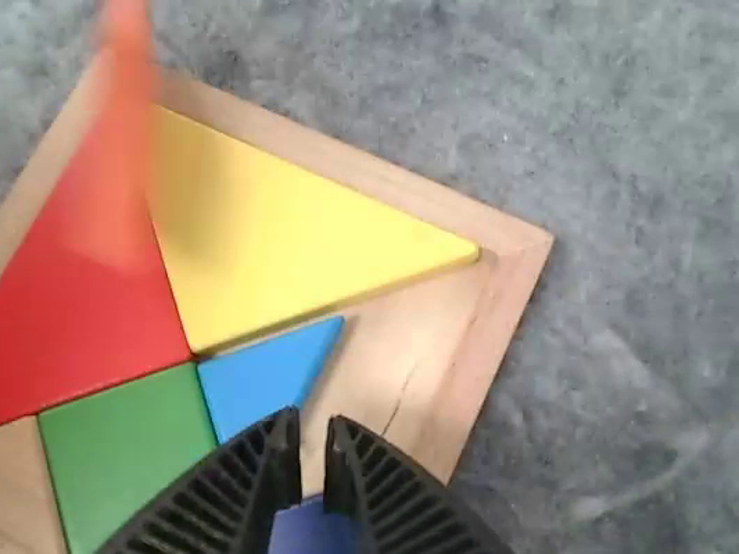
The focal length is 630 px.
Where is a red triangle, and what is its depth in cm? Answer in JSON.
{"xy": [70, 334], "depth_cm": 15.3}
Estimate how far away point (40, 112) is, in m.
0.173
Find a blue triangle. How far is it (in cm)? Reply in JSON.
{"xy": [255, 381], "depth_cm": 14.4}
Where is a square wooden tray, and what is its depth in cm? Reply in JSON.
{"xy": [510, 284], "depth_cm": 14.7}
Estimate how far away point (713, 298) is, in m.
0.148
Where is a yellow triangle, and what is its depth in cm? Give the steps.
Position in the image: (277, 236)
Opposite edges: (250, 340), (321, 177)
Size in pixels = √((321 - 250)² + (340 - 177)²) = 178 px
Actual size ≈ 4.4 cm
Distance = focal length × actual size / size in pixels = 630 × 4.4 / 178 = 15.6 cm
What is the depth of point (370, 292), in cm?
14.9
